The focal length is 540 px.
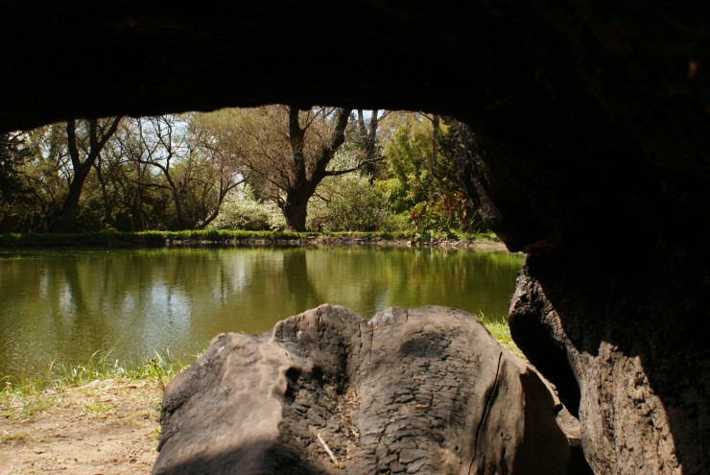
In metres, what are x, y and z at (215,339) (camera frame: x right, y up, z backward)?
(-0.64, -0.47, -2.49)

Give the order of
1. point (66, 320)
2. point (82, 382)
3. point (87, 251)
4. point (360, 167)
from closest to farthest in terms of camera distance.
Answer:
point (82, 382), point (66, 320), point (87, 251), point (360, 167)

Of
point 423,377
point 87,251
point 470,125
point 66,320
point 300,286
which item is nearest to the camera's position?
point 470,125

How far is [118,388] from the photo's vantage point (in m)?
4.06

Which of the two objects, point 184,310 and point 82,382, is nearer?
point 82,382

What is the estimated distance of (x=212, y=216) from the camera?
30.2 m

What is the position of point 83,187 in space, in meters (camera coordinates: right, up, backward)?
(-15.20, 2.80, -30.36)

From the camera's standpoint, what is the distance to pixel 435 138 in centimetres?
2222

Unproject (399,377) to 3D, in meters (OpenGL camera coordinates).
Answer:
(0.18, -0.57, -2.21)

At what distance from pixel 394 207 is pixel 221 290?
1790 cm

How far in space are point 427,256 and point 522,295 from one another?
49.5 feet

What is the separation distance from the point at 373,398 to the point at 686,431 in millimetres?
1073

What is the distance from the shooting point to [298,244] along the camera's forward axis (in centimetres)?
2355

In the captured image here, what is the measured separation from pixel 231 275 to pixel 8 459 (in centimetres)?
1023

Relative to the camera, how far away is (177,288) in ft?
36.0

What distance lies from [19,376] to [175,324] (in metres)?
2.60

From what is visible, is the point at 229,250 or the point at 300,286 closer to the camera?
the point at 300,286

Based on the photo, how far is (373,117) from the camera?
31172 mm

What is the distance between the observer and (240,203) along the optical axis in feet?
98.6

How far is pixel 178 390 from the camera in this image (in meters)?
2.29

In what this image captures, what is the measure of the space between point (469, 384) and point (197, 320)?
6466 millimetres

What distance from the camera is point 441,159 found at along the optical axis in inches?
893

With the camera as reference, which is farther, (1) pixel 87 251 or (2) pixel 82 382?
(1) pixel 87 251
